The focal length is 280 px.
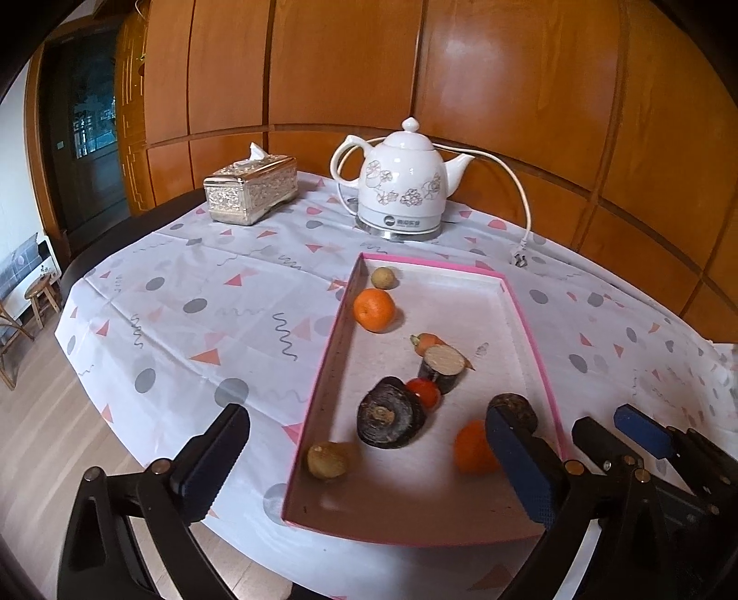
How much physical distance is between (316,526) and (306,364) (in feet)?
0.452

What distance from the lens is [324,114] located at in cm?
50.4

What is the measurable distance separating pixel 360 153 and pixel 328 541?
0.646m

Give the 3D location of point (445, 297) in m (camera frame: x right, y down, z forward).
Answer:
(0.093, -0.028, 0.328)

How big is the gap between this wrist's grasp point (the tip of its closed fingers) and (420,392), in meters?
0.082

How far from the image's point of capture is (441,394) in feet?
0.735

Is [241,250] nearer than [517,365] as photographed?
No

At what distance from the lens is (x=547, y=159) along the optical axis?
0.381 metres

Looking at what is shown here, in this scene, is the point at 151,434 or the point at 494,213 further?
the point at 494,213

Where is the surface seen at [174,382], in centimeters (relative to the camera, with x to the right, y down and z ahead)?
(-17.3, 5.5, 20.8)

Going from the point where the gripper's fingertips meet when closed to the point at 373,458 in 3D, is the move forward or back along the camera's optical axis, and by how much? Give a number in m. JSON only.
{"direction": "forward", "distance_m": 0.051}

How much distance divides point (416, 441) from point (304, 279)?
0.234m

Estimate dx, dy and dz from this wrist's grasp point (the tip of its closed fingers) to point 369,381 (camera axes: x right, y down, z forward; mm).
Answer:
(2, 15, 101)

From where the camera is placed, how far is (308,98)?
48.6 cm

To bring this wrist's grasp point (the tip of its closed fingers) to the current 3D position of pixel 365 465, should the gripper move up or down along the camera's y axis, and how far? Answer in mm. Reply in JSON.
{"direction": "down", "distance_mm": 64}

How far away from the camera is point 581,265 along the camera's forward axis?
44.5cm

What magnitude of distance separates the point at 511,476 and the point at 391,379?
0.116 m

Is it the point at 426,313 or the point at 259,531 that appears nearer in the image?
the point at 259,531

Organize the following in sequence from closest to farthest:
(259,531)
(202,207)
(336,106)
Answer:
1. (259,531)
2. (336,106)
3. (202,207)

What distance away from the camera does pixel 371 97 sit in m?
0.445

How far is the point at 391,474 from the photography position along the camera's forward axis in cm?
17.3

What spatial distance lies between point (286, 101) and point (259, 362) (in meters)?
0.629

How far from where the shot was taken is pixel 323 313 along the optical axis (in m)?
0.297

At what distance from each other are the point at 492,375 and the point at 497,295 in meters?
0.131

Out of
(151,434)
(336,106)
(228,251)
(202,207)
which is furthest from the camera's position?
(202,207)

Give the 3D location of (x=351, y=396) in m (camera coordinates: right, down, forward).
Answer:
(-0.012, 0.059, 0.219)

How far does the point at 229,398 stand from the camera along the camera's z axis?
0.205 meters
